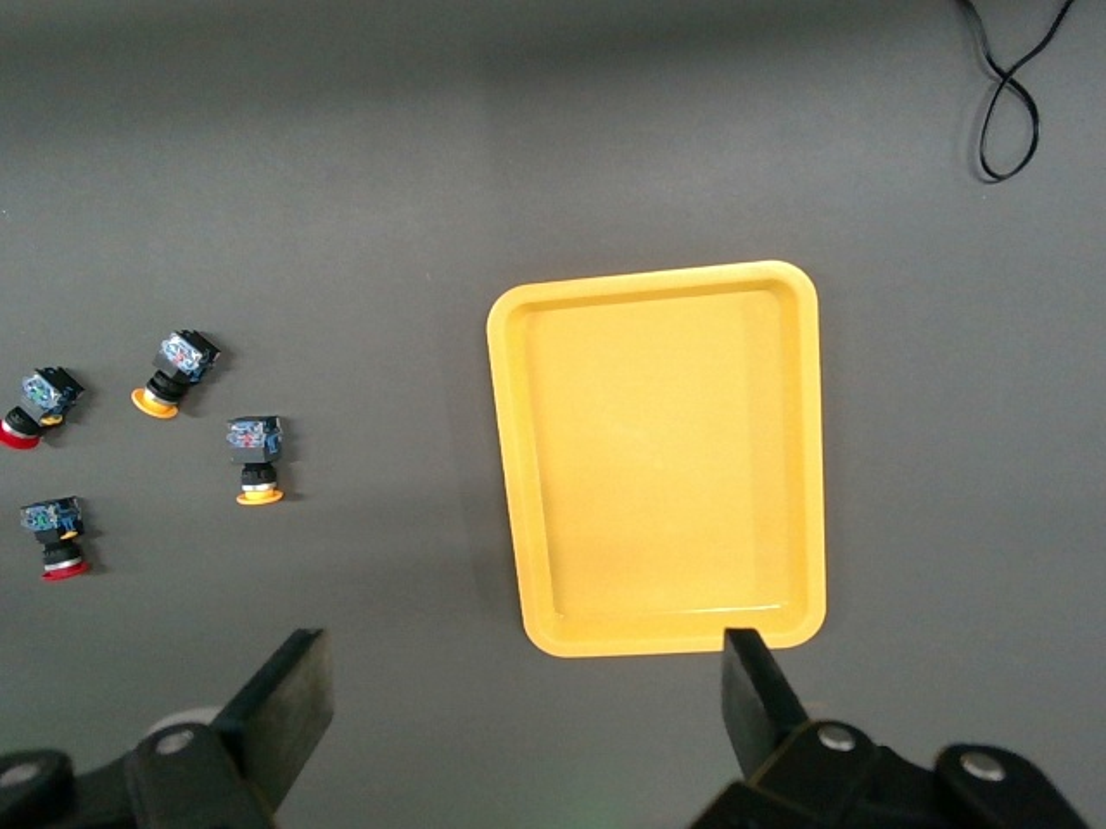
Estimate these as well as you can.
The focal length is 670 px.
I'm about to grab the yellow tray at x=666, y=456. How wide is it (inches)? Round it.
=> About 10 in.
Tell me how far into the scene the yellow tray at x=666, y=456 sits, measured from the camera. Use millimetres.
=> About 587 mm.
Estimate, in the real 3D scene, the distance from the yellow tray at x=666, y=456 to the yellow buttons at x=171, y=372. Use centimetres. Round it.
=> About 45 cm.
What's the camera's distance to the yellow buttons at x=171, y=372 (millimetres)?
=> About 595 mm.
